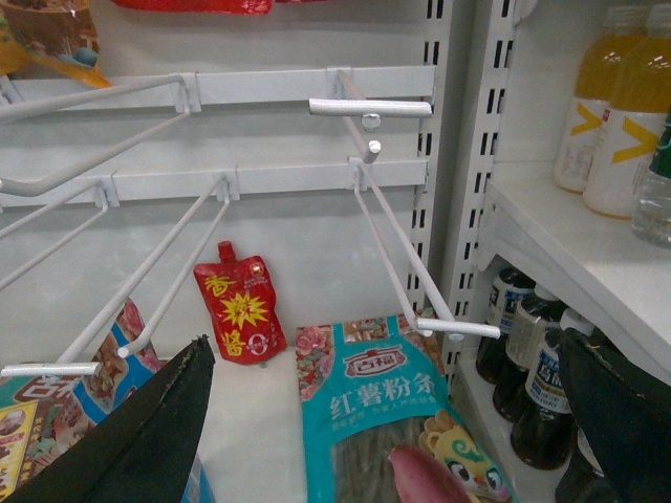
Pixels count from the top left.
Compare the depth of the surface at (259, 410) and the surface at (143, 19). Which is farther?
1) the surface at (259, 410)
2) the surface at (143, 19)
1) the surface at (259, 410)
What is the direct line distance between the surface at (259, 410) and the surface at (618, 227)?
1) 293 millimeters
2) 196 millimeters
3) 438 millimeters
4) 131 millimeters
3) 438 millimeters
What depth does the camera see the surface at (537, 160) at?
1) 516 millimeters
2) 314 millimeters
1) 516 millimeters
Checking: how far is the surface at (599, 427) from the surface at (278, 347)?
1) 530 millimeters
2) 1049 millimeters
1) 530 millimeters
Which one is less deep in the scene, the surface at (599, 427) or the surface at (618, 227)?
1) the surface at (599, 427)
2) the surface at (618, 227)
1) the surface at (599, 427)
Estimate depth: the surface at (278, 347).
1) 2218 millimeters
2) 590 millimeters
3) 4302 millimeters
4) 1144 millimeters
2) 590 millimeters
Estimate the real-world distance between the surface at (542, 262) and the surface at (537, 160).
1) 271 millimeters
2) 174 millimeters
2) 174 millimeters
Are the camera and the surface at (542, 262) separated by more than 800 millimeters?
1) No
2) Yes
1) No
